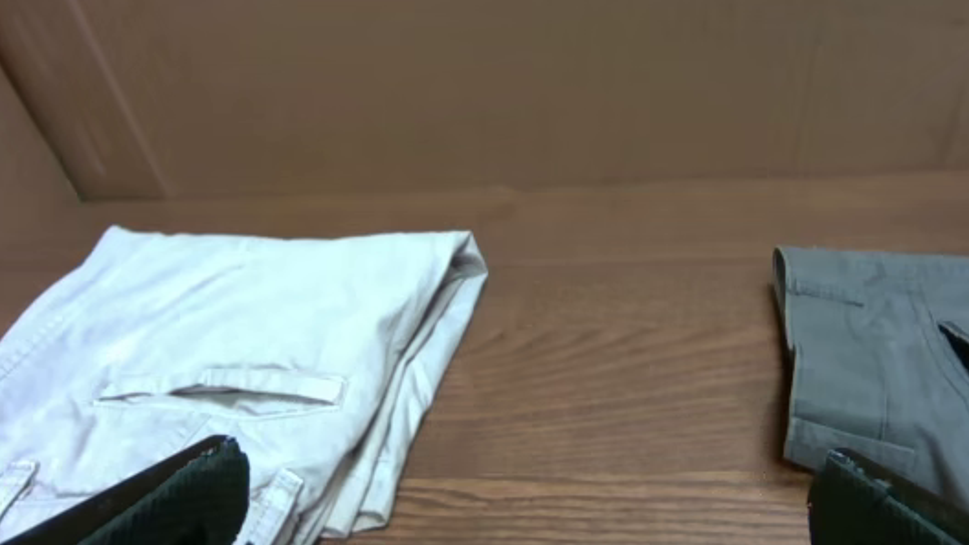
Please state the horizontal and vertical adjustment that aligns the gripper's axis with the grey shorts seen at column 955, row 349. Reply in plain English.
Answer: The gripper should go 8.8 inches right and 4.2 inches down.
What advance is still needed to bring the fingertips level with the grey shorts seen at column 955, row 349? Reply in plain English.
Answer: Approximately 7.5 inches.
